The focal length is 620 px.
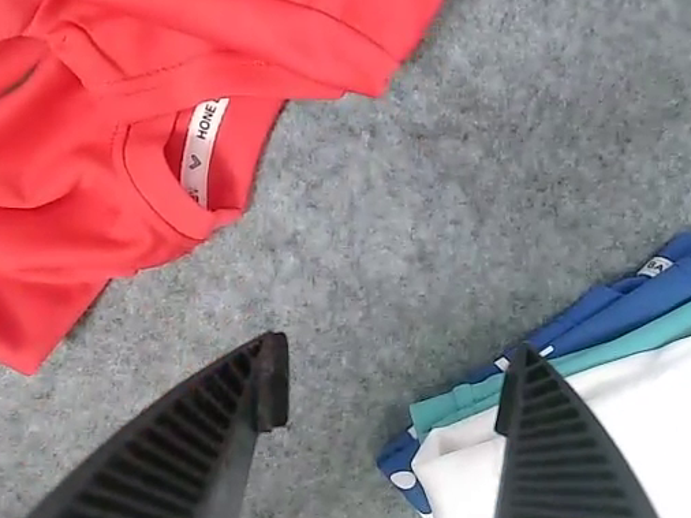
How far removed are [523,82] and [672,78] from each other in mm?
62

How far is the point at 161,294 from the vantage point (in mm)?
247

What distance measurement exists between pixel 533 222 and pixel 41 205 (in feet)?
0.639

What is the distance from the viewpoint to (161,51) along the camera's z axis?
0.220 meters

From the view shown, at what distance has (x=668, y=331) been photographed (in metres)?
0.251

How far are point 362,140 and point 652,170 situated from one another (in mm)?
124

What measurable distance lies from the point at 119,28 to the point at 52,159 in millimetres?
53

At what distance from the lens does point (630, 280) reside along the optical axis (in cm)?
26.7

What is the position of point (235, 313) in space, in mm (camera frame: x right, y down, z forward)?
(-45, 23, 253)

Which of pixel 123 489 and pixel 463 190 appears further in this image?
pixel 463 190

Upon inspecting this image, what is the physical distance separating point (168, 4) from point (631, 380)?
0.215 metres

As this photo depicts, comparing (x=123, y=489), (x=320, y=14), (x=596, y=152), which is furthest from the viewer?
(x=596, y=152)

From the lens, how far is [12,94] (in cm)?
21.2

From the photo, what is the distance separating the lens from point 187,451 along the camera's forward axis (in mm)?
96

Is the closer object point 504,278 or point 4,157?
point 4,157

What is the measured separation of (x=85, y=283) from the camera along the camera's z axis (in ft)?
0.771

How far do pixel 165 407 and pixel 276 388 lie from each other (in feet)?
0.081

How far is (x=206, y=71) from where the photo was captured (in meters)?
0.221

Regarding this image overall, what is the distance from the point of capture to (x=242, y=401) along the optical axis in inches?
4.37

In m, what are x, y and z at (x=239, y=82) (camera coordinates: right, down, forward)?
(-0.038, -0.064, 0.223)

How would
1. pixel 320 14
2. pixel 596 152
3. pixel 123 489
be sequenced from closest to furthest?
pixel 123 489
pixel 320 14
pixel 596 152

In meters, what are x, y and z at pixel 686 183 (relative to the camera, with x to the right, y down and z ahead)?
(0.144, -0.032, 0.271)
